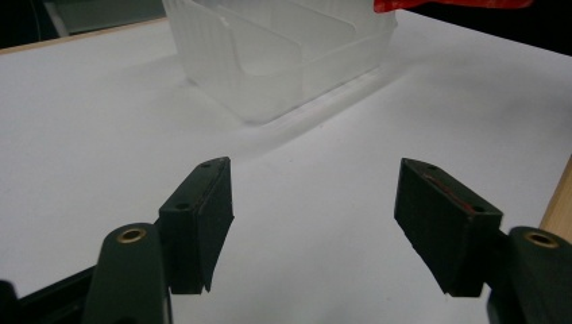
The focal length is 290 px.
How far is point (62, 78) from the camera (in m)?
0.301
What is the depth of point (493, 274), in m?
0.067
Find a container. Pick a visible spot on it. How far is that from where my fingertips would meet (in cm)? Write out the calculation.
Where the fingertips would meet: at (312, 178), depth ≈ 11.2 cm
Container: at (269, 50), depth ≈ 27.6 cm
Ahead = object depth - fingertip depth = 27.6 - 11.2 = 16.4 cm
Right of the fingertips ≈ -2.5 cm
Down from the fingertips ≈ -11.1 cm
Distance = √(ahead² + right² + down²) = √(16.4² + (-2.5)² + (-11.1)²) = 20.0 cm
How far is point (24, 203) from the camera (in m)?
0.191
